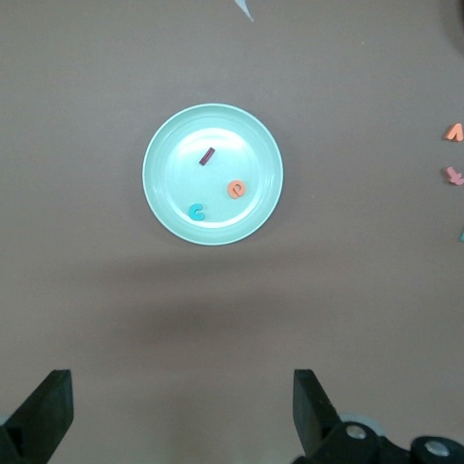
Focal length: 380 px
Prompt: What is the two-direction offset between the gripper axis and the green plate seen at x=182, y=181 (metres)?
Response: 0.028m to the left; 0.108m up

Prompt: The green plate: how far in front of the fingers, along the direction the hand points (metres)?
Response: 0.390m

